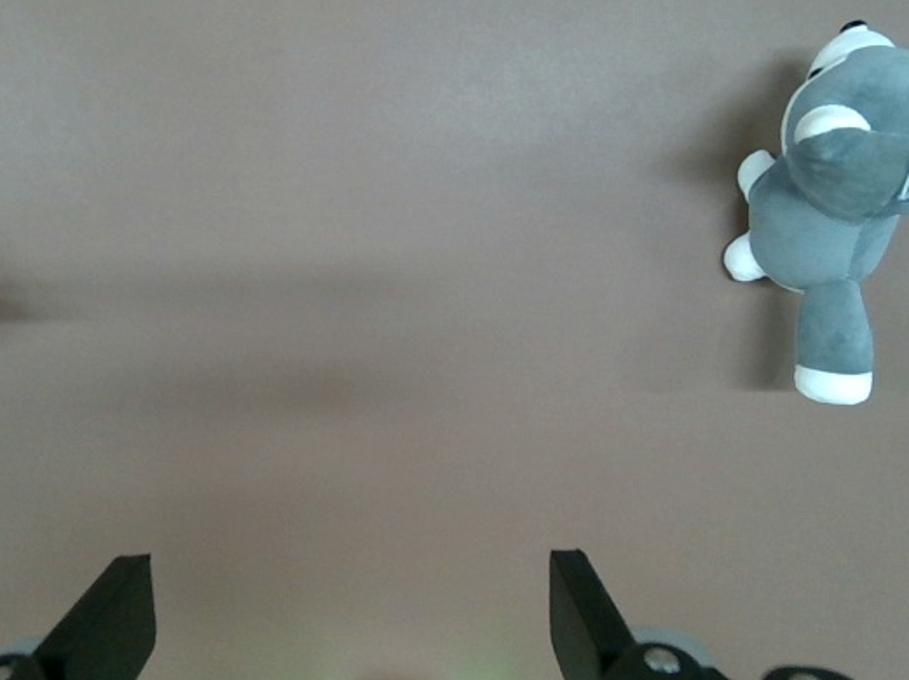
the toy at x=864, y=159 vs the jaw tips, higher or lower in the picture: Higher.
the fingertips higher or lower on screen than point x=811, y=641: Higher.
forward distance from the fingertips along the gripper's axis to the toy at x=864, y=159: 11.1 in.
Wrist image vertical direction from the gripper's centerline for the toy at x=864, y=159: Up.
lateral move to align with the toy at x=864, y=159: 12.4 in to the right.
